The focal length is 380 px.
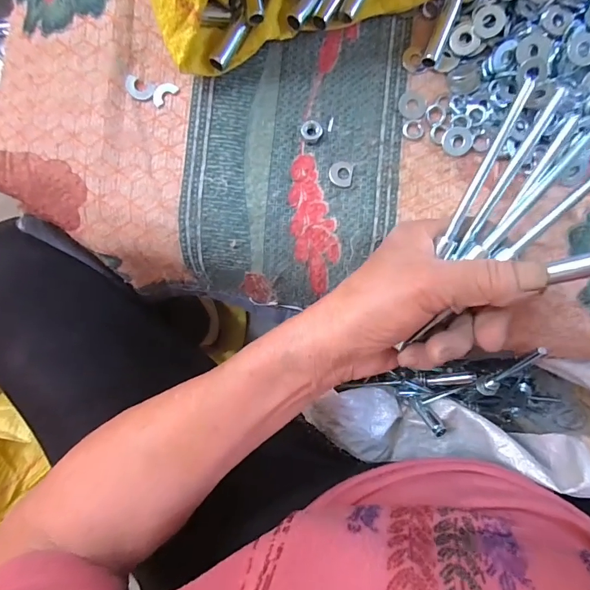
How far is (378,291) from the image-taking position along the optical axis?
0.200 meters

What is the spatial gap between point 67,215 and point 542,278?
27.9 cm

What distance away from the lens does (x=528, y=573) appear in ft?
0.686

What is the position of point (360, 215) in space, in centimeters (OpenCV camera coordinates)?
(4.3, -5.2, 25.1)

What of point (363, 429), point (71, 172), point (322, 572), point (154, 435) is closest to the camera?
point (322, 572)

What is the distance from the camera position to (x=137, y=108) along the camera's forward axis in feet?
0.813

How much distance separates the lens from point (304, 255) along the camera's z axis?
0.257 metres

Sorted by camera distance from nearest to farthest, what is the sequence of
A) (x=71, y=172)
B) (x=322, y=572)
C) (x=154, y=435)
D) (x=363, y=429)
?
1. (x=322, y=572)
2. (x=154, y=435)
3. (x=71, y=172)
4. (x=363, y=429)

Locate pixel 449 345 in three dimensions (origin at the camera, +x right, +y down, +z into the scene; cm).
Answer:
(8.4, 2.7, 21.1)

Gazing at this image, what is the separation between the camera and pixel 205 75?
0.802 feet

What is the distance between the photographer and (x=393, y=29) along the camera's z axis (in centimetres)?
25.6

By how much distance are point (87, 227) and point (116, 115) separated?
0.075 meters

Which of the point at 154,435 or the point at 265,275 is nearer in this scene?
the point at 154,435

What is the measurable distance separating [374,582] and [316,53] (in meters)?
0.307

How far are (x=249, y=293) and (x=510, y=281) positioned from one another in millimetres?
174

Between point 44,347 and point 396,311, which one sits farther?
point 44,347

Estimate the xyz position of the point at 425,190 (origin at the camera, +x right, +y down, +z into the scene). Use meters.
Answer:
(0.086, -0.068, 0.253)

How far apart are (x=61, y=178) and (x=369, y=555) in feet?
0.936

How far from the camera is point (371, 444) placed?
364 mm

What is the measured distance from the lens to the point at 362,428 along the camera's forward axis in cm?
35.6

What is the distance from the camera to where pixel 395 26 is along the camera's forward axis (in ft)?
0.841

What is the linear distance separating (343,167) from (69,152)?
0.178m

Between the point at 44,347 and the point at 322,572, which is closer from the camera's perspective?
the point at 322,572
